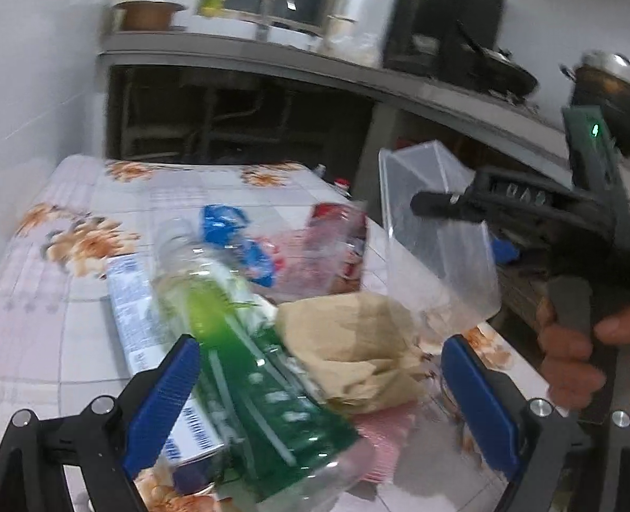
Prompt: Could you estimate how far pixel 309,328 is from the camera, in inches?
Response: 8.7 in

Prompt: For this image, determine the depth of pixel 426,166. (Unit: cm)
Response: 18.0 cm

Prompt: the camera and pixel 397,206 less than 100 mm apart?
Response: No

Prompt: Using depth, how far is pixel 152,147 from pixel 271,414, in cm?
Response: 151.9 cm

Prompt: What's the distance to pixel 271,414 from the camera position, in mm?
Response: 138 mm

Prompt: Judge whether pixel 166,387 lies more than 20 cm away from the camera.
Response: No

